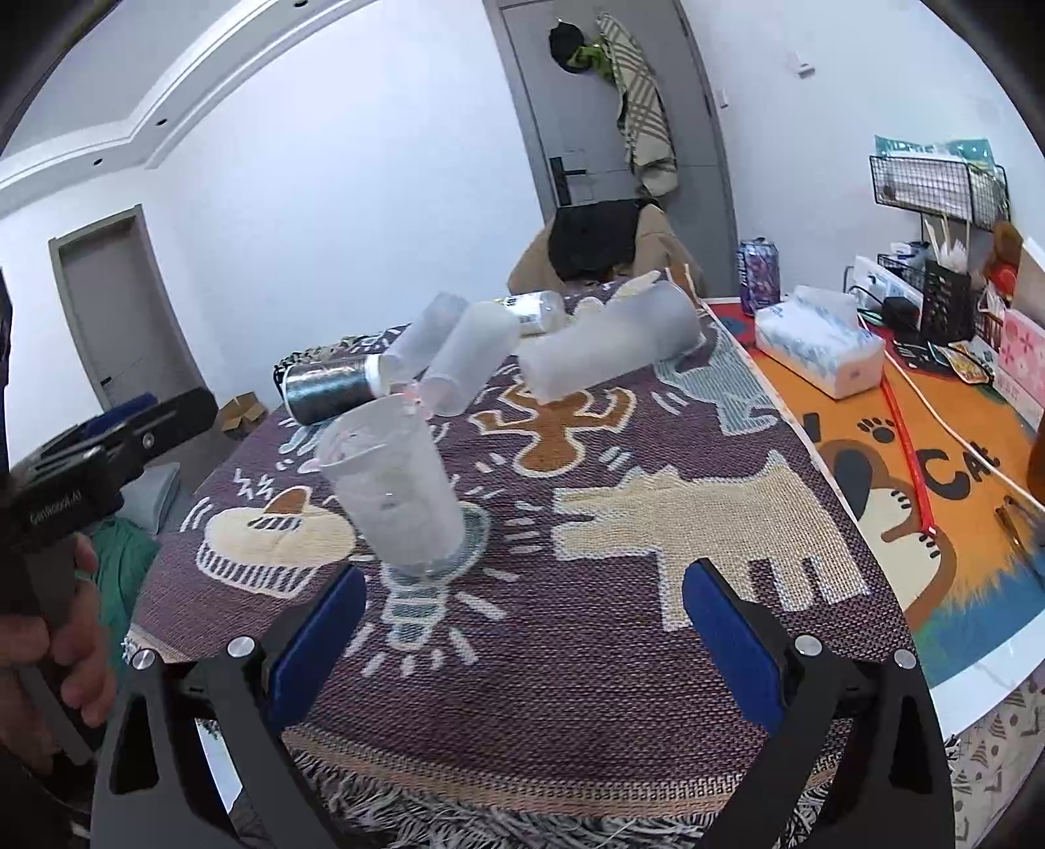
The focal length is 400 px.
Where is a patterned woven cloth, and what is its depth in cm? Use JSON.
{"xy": [535, 691], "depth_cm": 17.4}
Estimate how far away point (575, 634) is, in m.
0.197
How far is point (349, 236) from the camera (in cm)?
172.2
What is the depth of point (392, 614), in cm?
23.2
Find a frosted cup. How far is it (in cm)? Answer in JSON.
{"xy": [379, 458], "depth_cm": 19.7}
